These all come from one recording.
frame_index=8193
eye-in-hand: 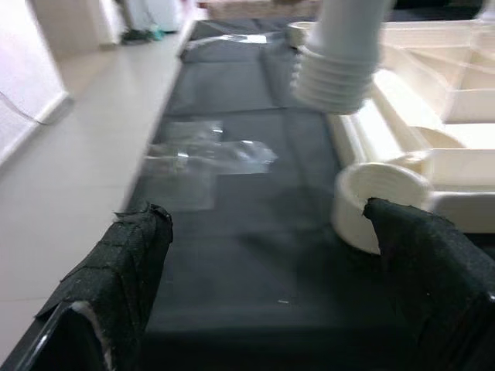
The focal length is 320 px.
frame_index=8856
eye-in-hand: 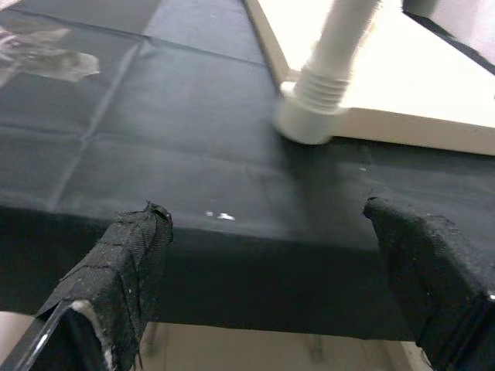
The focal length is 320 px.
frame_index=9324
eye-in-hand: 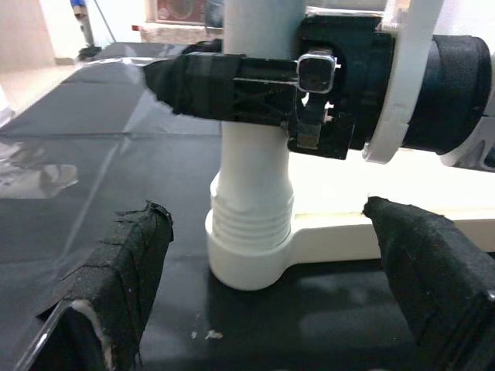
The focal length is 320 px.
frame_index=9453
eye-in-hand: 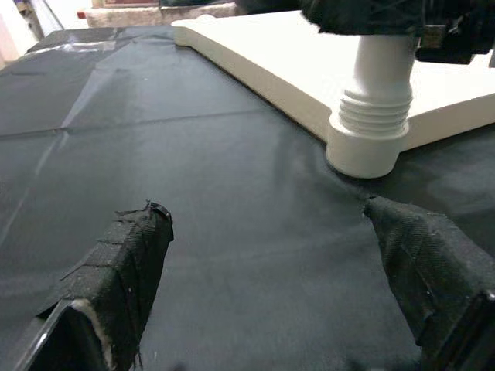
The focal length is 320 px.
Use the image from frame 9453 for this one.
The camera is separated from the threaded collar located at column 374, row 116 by 20.5 centimetres.
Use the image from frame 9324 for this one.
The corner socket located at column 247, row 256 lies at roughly 17.8 centimetres from the camera.
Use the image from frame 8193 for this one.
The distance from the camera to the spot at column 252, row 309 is 17.4 centimetres.
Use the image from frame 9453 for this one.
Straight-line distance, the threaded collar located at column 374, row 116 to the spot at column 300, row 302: 12.9 centimetres.
